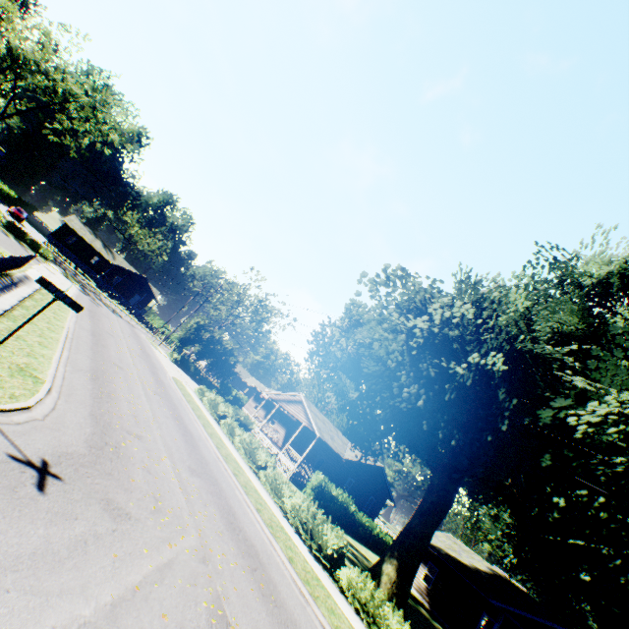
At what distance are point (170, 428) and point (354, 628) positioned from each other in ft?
33.4

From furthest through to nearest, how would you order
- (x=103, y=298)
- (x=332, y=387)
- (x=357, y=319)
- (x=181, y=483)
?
1. (x=103, y=298)
2. (x=357, y=319)
3. (x=332, y=387)
4. (x=181, y=483)

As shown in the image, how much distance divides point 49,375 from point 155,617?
24.5ft

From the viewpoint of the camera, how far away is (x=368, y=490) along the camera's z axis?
112ft

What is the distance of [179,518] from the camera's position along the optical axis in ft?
26.4

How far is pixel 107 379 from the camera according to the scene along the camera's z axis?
13.5 m

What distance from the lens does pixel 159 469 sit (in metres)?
9.70

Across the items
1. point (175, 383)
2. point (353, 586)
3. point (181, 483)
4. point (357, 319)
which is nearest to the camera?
point (181, 483)

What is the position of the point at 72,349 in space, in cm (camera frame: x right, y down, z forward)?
(-1038, 149, 1347)

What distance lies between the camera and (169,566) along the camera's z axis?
6188 mm

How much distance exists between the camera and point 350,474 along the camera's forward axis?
106ft

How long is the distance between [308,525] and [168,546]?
969 centimetres

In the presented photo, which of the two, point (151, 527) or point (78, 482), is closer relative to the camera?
point (78, 482)

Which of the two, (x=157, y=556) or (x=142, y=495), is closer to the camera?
(x=157, y=556)

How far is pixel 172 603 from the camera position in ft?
17.8

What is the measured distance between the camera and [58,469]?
20.3 feet

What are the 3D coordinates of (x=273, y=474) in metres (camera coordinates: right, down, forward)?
(-2.38, 9.32, 18.36)

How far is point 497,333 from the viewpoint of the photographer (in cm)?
1526

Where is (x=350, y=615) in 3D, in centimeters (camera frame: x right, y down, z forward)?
(124, 1041, 1087)

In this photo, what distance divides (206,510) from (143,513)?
3119 mm

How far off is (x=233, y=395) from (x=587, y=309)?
135 feet

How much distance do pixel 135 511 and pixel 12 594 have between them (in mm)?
3367

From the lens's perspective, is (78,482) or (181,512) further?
(181,512)
